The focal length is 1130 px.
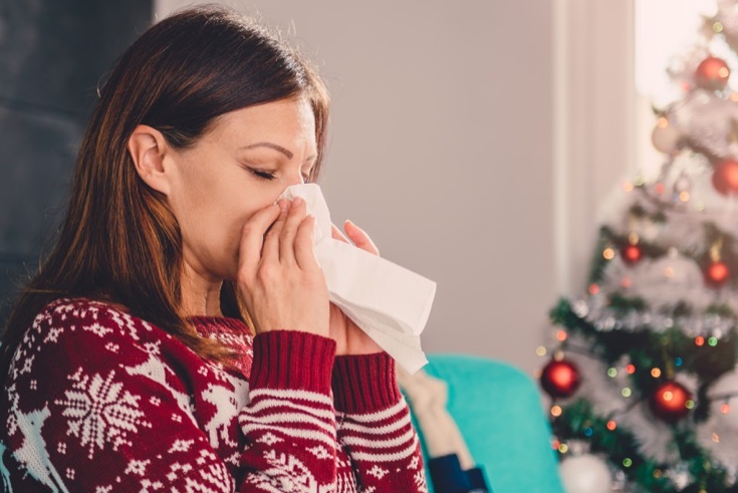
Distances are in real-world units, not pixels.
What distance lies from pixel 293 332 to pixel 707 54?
7.57ft

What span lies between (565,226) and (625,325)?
68 cm

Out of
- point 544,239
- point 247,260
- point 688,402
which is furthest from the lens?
point 544,239

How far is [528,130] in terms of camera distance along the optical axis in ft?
11.7

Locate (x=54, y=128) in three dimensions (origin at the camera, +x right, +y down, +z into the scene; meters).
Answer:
(-0.97, -0.37, 3.49)

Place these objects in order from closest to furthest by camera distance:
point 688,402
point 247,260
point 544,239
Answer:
point 247,260
point 688,402
point 544,239

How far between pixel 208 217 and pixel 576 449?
1891 mm

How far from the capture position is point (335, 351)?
124cm

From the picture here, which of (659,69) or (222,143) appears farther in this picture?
(659,69)

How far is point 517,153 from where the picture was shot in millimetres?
3571

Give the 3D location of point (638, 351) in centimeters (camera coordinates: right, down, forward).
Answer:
(69, 27, 290)

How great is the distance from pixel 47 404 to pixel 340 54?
291 centimetres

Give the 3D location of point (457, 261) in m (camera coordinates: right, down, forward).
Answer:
(0.28, 0.05, 3.62)

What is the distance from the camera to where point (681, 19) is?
3674 millimetres

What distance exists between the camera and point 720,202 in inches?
115

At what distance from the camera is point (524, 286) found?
3519 millimetres

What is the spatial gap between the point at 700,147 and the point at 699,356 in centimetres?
55

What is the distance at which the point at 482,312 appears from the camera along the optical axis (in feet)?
11.8

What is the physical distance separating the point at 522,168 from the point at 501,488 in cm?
183

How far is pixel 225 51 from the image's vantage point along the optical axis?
4.06 feet

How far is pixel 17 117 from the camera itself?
3.37 m

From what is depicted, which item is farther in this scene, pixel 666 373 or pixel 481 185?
pixel 481 185
